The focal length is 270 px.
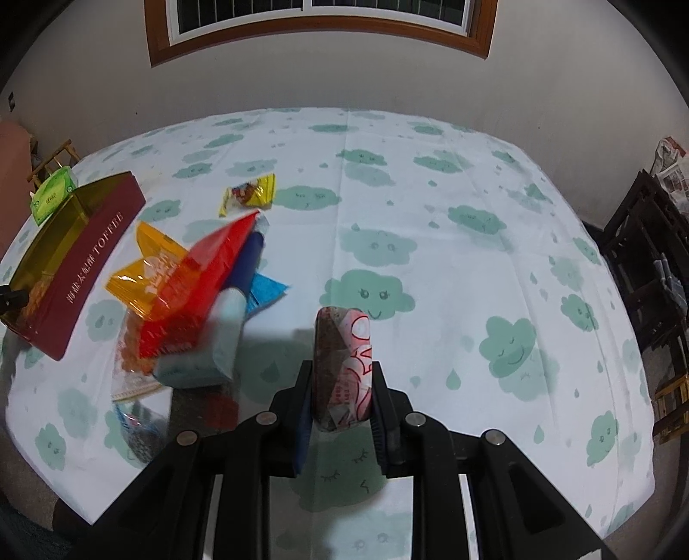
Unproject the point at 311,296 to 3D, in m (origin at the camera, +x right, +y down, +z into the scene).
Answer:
(-0.020, -0.001, 0.191)

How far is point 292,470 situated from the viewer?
0.067m

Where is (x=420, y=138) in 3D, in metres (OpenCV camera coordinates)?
(0.137, -0.271, 0.375)

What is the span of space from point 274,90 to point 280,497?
4.263 ft

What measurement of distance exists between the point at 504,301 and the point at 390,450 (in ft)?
0.602

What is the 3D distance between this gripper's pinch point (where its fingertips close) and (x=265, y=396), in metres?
0.056

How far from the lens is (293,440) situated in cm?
7.3

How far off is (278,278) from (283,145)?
9.83 inches

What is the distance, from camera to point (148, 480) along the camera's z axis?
44 millimetres

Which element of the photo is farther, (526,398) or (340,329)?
(526,398)

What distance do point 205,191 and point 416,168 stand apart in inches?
10.54

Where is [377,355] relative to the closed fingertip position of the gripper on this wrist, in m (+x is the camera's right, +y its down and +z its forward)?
(0.024, 0.001, 0.039)

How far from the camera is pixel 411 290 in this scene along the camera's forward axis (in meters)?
0.197

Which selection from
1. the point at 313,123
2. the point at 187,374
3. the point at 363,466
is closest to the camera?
the point at 187,374

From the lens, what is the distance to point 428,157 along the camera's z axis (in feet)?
1.080

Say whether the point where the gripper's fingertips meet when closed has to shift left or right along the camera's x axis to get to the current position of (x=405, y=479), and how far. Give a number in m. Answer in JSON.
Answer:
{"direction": "right", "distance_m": 0.037}

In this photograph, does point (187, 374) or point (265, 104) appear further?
point (265, 104)

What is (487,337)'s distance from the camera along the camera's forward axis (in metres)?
0.176

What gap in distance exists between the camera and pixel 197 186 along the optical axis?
0.276 metres

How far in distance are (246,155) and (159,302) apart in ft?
0.911

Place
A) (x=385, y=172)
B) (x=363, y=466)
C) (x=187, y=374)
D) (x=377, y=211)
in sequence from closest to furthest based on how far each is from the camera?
(x=187, y=374)
(x=363, y=466)
(x=377, y=211)
(x=385, y=172)

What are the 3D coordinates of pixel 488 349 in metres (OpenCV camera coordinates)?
(0.110, 0.038, 0.171)

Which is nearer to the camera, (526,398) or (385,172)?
(526,398)

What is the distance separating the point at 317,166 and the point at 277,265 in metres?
0.165

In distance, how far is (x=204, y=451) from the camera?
0.215 feet

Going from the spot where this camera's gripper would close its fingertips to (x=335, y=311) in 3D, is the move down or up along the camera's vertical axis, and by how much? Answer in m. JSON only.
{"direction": "up", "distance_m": 0.031}

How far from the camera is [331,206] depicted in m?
0.250
